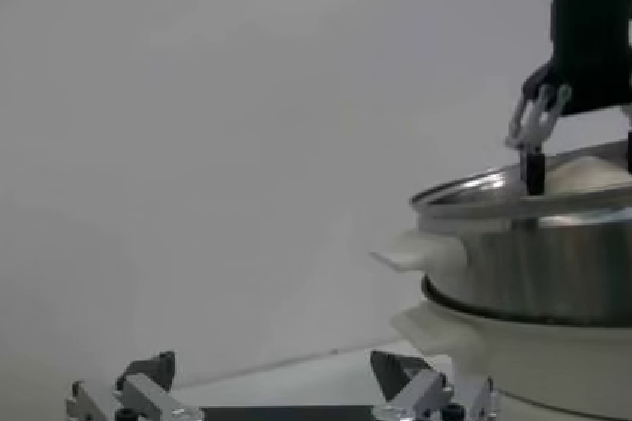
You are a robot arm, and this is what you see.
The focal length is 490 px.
(1) What size is the white handle located at [421, 252] along its longest edge? Report lengths in millimeters.
Solution: roughly 65mm
